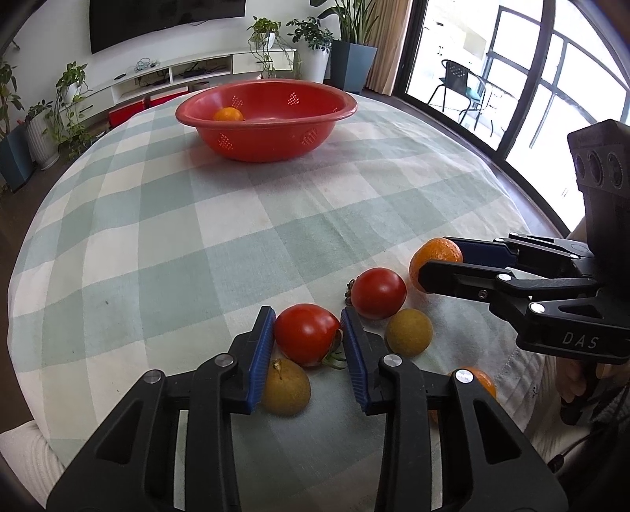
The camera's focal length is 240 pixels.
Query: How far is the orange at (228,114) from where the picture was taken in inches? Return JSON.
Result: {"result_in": 9.6}
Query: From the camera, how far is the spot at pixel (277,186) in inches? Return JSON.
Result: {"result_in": 8.3}
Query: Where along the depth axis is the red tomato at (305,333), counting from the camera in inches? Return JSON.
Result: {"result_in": 4.1}
